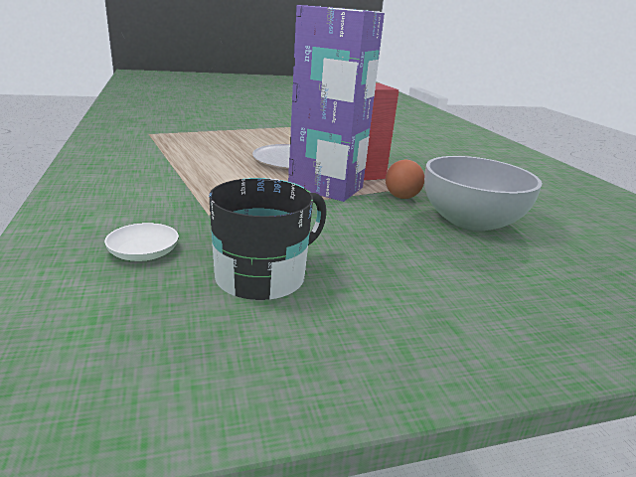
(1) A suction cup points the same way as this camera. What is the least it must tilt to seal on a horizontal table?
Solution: 63 degrees
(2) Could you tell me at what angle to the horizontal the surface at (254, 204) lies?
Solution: 88 degrees
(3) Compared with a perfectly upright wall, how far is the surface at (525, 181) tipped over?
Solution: 4 degrees
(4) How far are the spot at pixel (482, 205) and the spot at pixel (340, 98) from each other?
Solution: 0.224 m
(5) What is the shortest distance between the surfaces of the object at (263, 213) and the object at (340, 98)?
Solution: 0.156 m
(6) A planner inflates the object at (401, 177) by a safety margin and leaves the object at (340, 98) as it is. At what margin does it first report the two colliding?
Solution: 0.035 m
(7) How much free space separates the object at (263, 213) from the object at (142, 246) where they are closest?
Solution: 0.050 m
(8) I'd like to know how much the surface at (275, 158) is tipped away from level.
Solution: 2 degrees
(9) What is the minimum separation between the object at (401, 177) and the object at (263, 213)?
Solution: 0.195 m
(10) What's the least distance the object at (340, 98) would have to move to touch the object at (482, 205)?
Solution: 0.097 m
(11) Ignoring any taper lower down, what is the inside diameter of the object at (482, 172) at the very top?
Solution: 0.134 m
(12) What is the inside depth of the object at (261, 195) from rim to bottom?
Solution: 0.077 m
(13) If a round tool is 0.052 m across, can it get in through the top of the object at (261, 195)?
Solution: yes
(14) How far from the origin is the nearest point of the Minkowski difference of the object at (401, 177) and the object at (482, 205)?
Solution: 0.014 m
